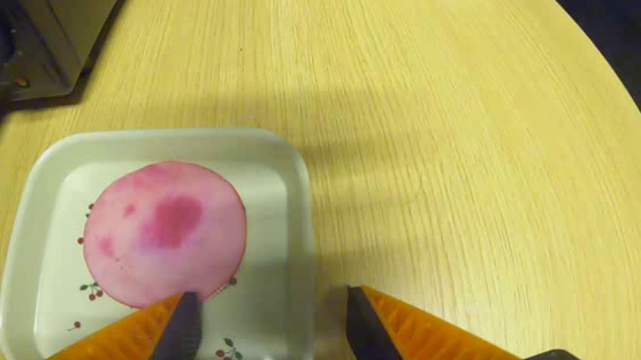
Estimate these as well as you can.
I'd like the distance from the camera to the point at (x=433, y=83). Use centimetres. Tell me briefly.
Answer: The distance from the camera to the point at (x=433, y=83) is 22.6 centimetres.
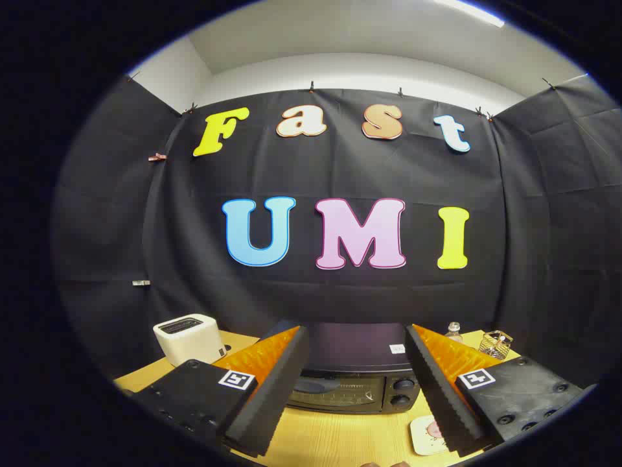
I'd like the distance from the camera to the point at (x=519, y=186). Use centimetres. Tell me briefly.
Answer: The distance from the camera to the point at (x=519, y=186) is 69.0 centimetres.
